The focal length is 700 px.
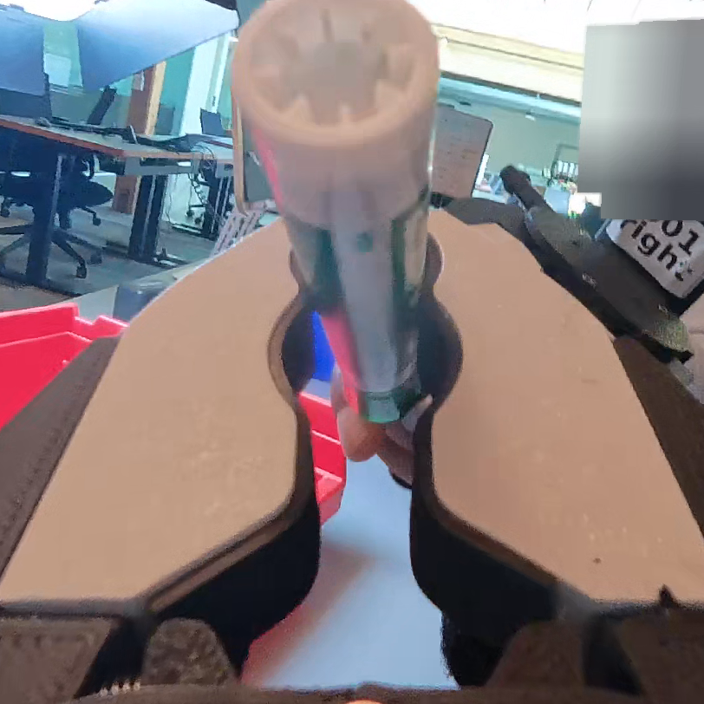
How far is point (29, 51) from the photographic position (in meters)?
0.656

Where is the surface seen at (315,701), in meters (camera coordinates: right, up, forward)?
(-0.003, -0.026, 0.056)

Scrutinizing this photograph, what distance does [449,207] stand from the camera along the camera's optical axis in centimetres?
23.1

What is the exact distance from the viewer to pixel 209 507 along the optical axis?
0.074 m

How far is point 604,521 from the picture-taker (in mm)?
73

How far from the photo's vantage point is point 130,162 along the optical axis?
3380 mm

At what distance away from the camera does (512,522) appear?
0.238 feet

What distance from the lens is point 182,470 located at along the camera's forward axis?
7.8 cm

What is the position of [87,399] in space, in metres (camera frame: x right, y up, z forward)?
(-0.032, -0.005, 0.086)

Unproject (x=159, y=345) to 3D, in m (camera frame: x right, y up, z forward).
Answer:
(-0.026, 0.002, 0.094)

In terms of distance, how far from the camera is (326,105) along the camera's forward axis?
0.197ft

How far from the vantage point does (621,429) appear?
8.2 cm
